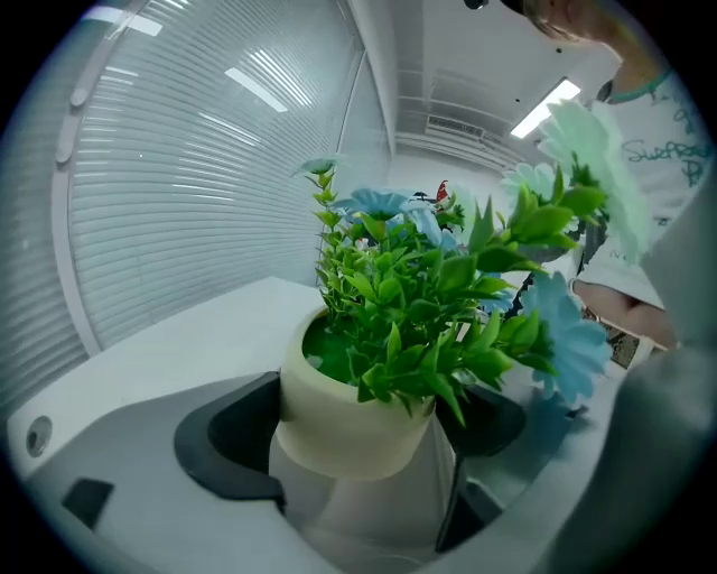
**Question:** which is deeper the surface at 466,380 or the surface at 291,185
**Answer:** Of the surface at 466,380 and the surface at 291,185, the more remote from the camera is the surface at 291,185.

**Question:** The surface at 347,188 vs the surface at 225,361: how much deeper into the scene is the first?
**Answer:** The depth of the surface at 347,188 minus the depth of the surface at 225,361 comes out to 97.8 centimeters.

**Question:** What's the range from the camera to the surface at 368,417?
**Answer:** As far as I can tell, the surface at 368,417 is 6.8 centimeters from the camera.

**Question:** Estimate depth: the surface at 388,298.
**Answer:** From the viewpoint of this photo, the surface at 388,298 is 8.5 centimeters away.

